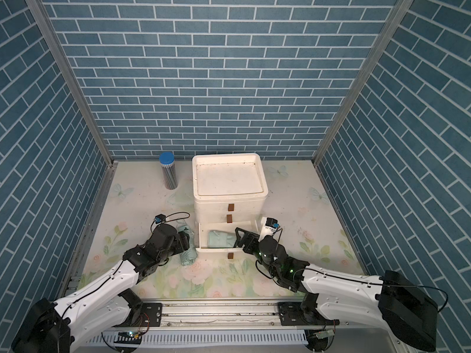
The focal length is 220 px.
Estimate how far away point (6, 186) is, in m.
0.61
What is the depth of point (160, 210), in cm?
103.8
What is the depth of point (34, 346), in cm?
41.4
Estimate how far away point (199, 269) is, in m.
0.85
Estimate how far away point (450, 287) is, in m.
0.59
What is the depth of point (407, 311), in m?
0.43
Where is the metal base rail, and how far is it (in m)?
(177, 315), 0.767 m
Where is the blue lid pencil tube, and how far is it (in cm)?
(166, 159), 96.1 cm
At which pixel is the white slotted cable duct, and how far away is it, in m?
(274, 337), 0.716 m
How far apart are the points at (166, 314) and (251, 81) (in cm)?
96.9
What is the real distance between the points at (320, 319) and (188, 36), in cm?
103.7
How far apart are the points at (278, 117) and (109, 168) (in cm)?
96.4
